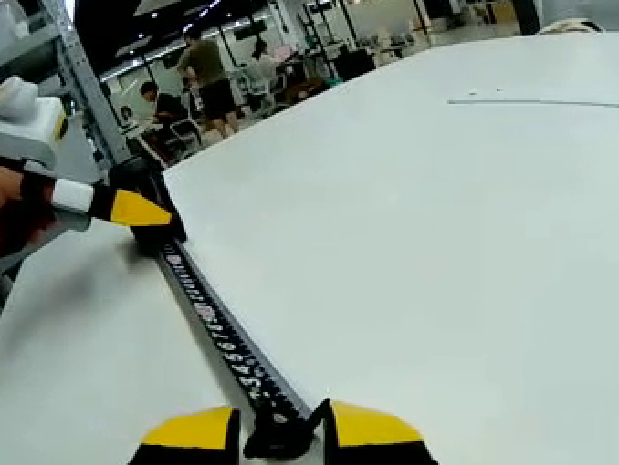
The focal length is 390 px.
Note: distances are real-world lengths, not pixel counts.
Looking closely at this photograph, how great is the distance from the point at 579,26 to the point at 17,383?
117.9 cm

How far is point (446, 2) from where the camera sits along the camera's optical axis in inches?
190.77

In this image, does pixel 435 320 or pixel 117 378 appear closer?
pixel 435 320

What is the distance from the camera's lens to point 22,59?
843 millimetres

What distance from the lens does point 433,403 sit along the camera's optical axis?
122mm

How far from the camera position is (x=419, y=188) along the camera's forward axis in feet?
0.878

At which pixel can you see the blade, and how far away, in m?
[212,310], 0.197 m

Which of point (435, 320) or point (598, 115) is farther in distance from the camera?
point (598, 115)

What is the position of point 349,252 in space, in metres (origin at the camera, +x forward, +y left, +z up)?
(0.227, -0.024, -0.012)

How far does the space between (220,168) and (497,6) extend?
5.803 meters

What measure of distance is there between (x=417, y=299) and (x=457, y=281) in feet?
0.070

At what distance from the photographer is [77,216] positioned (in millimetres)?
279

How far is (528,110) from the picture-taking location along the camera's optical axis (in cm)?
32.9

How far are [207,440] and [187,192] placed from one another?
1.434 ft

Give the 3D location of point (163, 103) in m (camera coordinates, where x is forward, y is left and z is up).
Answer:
(4.528, 1.864, 1.671)

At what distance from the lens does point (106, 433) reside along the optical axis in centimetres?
15.2

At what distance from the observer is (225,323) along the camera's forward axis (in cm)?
18.3
